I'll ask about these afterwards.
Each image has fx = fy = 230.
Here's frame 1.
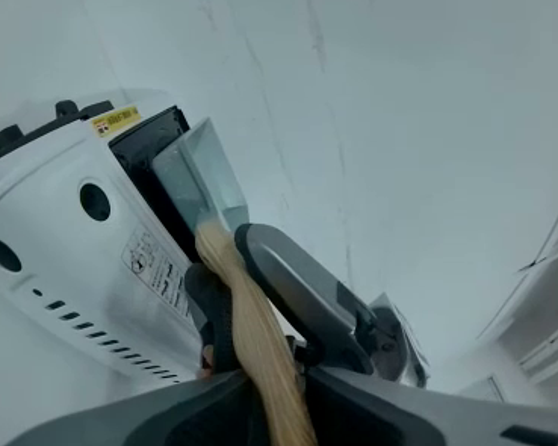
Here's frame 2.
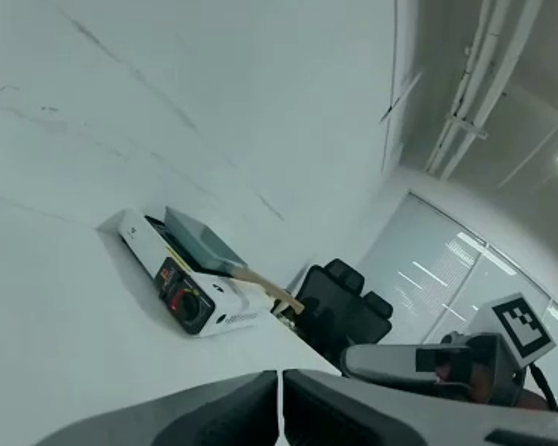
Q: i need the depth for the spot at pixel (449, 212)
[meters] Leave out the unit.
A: 2.231
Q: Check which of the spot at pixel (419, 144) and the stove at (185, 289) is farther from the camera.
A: spot at pixel (419, 144)
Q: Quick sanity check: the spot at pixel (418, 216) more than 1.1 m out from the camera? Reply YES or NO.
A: YES.
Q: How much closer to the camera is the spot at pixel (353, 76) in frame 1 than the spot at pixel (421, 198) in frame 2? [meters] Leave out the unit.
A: 2.015
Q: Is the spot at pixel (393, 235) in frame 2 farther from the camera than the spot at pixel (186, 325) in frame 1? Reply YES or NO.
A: YES.
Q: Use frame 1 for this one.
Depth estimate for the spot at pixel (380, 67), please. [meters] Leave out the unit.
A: 0.359
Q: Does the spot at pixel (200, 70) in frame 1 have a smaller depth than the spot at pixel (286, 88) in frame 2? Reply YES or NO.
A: YES.
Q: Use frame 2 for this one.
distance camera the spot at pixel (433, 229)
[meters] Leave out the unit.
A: 2.290
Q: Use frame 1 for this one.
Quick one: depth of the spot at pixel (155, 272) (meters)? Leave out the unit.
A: 0.144
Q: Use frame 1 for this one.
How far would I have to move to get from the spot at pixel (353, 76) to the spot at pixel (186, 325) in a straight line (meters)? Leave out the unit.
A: 0.443
